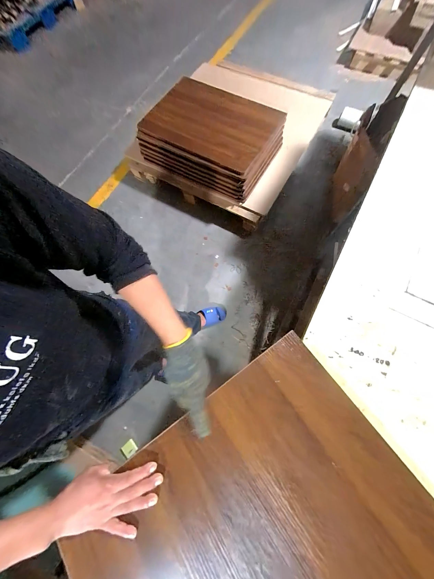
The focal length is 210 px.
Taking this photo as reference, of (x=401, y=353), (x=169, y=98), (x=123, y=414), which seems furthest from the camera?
(x=169, y=98)

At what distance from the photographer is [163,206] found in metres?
1.471

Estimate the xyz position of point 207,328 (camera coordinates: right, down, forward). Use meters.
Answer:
(-0.056, 0.227, 1.209)

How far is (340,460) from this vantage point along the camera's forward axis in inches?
13.91

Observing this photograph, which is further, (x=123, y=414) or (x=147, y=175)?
(x=147, y=175)

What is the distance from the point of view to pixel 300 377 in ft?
1.292

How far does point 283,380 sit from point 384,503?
0.236 m

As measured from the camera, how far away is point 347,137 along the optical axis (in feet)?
5.663

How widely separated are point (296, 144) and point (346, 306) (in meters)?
1.508

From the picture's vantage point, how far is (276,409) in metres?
0.380

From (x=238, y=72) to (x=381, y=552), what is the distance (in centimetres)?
236.0

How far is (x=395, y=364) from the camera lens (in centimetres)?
41.2

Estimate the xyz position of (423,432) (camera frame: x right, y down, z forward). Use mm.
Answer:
(374, 258, 371)

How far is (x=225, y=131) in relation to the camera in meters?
1.245

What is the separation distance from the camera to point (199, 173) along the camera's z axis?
1.291 m

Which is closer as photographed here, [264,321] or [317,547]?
[317,547]

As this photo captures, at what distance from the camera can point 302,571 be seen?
1.040ft

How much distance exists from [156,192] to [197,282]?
0.787m

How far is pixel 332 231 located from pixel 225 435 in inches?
48.32

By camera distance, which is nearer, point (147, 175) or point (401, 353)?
point (401, 353)

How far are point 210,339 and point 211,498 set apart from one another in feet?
2.760

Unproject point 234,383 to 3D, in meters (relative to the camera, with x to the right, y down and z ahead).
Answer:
(0.034, 0.186, 0.405)

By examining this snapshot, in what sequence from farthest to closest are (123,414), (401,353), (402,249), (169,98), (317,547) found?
(169,98) → (123,414) → (402,249) → (401,353) → (317,547)
